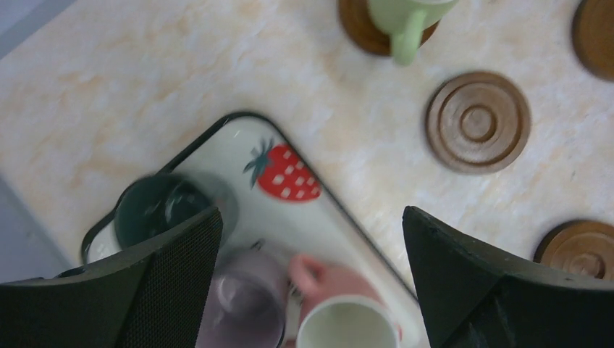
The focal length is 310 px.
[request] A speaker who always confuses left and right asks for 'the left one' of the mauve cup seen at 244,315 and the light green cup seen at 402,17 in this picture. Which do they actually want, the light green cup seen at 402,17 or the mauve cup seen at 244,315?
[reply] the light green cup
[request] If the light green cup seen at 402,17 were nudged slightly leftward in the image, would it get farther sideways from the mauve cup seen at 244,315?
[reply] no
